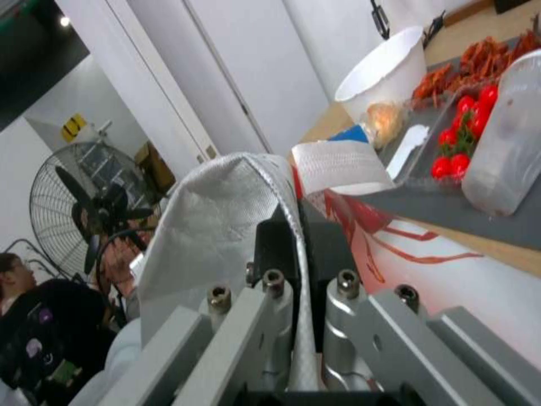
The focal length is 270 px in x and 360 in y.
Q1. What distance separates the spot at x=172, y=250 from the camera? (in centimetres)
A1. About 16.1 cm from the camera.

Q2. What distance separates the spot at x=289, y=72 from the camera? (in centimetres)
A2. About 133.8 cm from the camera.

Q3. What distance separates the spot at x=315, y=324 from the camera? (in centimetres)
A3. About 10.2 cm from the camera.

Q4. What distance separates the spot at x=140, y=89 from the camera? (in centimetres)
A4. About 109.7 cm from the camera.

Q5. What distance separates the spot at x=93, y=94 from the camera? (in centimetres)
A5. About 447.0 cm from the camera.

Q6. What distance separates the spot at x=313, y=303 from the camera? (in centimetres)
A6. About 10.0 cm from the camera.

